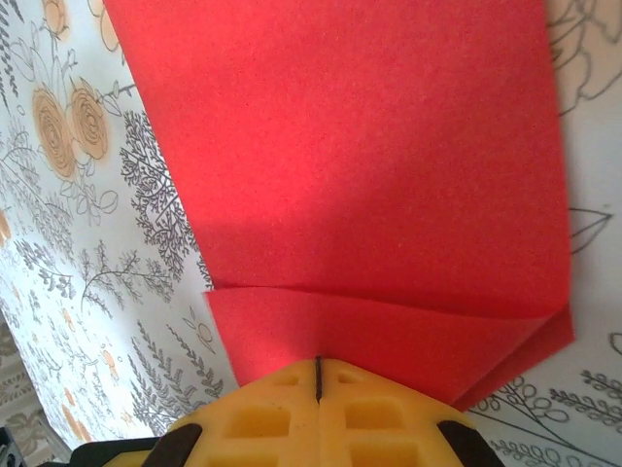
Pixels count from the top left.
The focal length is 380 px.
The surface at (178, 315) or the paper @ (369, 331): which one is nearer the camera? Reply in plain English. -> The paper @ (369, 331) is the nearer one.
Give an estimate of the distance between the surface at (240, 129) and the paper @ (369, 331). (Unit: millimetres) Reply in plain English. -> It comes to 55 millimeters.
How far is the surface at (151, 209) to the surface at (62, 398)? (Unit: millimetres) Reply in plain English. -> Around 344 millimeters.
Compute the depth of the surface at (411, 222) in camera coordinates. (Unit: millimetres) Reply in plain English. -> 70 millimeters, roughly.
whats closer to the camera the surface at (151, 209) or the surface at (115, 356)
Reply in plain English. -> Going with the surface at (151, 209).
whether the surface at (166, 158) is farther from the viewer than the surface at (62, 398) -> no
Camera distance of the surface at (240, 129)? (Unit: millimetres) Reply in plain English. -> The surface at (240, 129) sits about 91 millimeters away.
